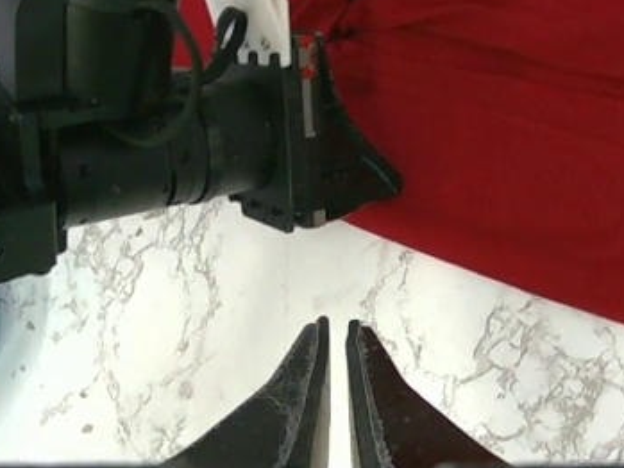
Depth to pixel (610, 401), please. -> Approx. 354 millimeters.
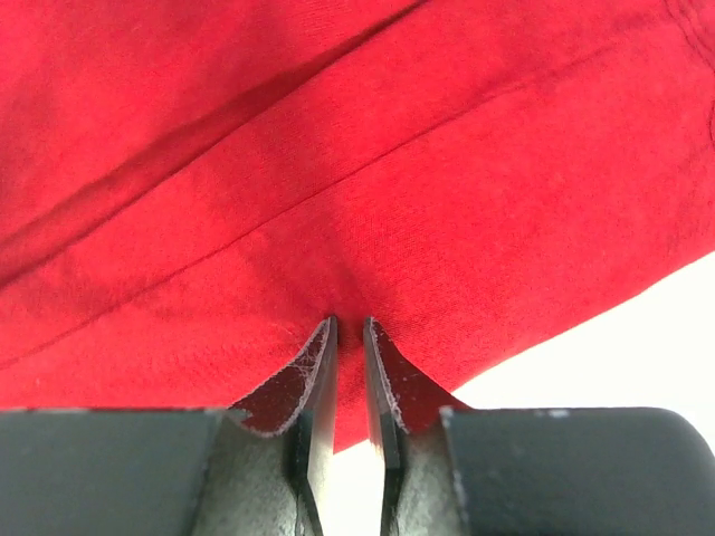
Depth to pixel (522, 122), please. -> Approx. 143 millimeters.
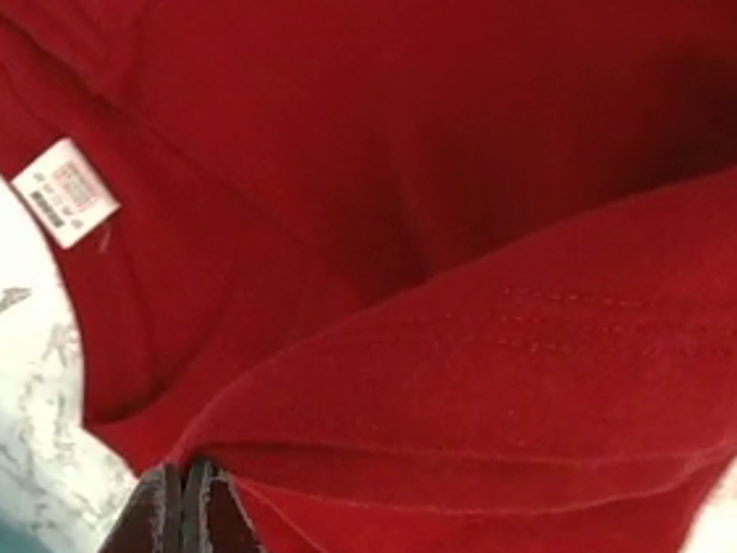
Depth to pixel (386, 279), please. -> Approx. 292 millimeters.
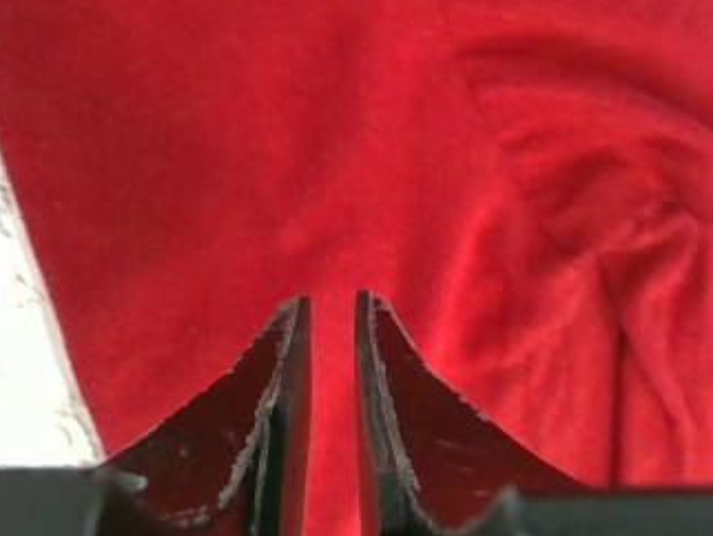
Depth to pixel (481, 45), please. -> Approx. 169 millimeters.
